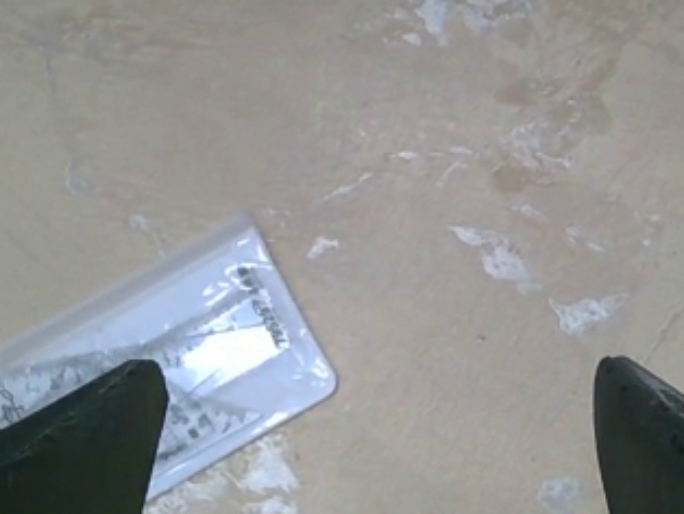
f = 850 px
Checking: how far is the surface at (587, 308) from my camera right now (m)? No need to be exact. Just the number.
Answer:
0.33
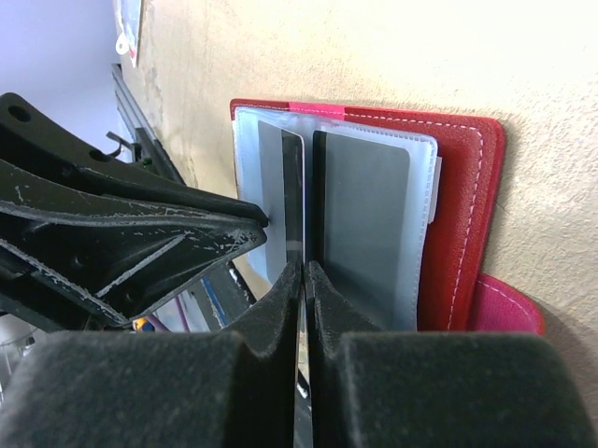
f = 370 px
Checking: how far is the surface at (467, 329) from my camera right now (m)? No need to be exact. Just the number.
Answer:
0.11
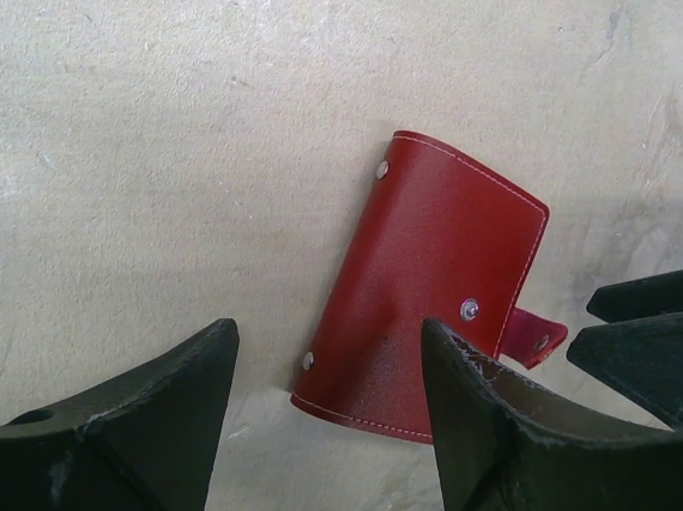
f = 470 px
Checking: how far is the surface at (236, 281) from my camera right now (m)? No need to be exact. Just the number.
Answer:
0.16
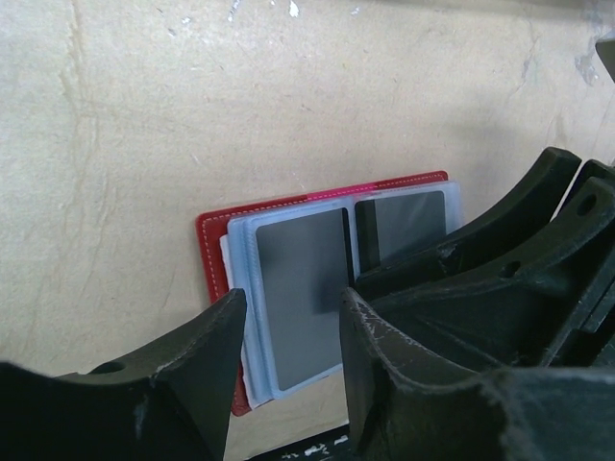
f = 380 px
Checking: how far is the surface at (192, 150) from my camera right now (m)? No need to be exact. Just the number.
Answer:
0.17
